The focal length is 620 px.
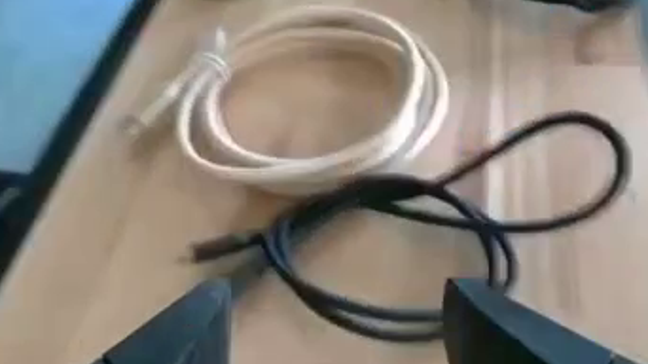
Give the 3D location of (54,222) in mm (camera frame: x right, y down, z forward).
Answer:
(-142, 21, 314)

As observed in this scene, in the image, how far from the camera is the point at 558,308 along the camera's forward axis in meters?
0.256

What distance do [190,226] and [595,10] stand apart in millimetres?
261

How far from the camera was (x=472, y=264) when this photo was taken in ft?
0.894

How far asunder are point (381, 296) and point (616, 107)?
16.2cm

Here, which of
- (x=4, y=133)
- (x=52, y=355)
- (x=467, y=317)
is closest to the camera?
(x=467, y=317)

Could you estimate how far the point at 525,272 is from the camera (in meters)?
0.268

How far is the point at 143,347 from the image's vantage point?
75mm

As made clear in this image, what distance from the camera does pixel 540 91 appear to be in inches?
13.21

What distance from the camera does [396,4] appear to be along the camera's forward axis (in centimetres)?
40.0

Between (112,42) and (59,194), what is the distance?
0.429ft

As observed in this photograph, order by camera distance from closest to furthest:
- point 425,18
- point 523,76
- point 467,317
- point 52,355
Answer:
point 467,317 < point 52,355 < point 523,76 < point 425,18

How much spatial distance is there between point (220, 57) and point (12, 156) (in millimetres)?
1497

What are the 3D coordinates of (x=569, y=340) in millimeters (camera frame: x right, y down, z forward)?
(32, 21, 81)

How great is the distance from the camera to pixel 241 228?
0.298 meters

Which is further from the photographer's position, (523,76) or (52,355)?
(523,76)

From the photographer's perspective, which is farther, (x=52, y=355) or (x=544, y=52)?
(x=544, y=52)

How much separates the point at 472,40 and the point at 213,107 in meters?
0.157

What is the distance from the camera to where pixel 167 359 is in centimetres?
7.2

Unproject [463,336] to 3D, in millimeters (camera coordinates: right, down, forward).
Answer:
(22, 24, 97)

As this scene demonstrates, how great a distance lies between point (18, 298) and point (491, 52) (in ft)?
0.938

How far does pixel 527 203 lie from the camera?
0.290m
